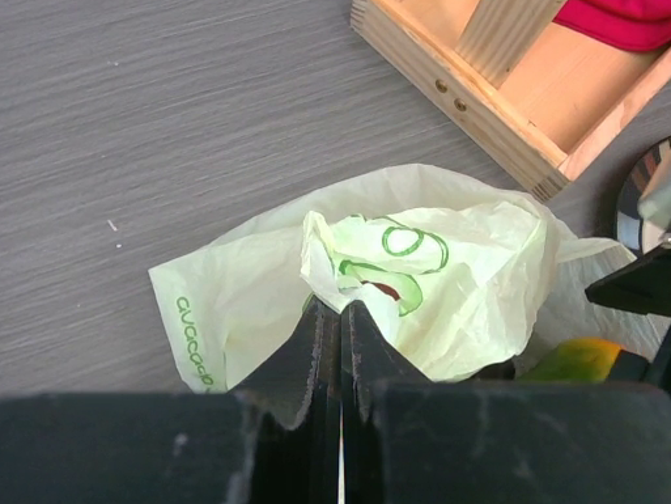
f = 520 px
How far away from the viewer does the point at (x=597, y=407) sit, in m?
That's 0.033m.
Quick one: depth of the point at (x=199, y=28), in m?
Close to 0.451m.
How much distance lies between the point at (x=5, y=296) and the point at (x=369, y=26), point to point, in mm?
About 360mm.
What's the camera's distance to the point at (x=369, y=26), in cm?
Somewhere near 44.0cm.
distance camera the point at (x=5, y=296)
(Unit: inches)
Depth: 15.1in.
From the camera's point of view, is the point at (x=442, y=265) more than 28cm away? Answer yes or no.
No.
